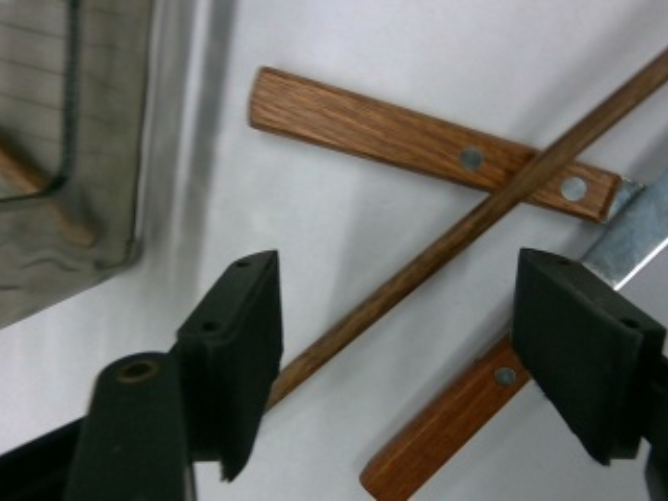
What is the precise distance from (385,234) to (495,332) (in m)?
0.04

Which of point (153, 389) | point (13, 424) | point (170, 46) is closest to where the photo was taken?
point (153, 389)

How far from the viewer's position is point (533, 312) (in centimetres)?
9.0

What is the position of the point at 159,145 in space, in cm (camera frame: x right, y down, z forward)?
(-5.3, -3.2, 14.2)

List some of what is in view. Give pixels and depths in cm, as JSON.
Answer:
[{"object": "slender chopstick", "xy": [504, 193], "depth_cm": 11.5}]

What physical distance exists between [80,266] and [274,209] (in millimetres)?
55

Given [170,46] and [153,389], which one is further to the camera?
[170,46]

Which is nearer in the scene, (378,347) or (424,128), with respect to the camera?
(424,128)

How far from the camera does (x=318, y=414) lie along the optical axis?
0.504 ft

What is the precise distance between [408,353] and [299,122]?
77 millimetres

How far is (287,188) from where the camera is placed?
5.39 inches

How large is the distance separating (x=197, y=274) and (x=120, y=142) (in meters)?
0.05

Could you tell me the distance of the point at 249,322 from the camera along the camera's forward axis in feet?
0.25

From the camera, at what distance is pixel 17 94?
0.484 ft

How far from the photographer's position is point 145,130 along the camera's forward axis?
0.459 feet

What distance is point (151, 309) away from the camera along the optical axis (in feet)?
0.52

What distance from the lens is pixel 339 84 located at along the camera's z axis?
0.13 m

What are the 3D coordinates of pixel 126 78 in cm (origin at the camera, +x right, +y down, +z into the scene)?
(-5.6, -4.7, 12.6)
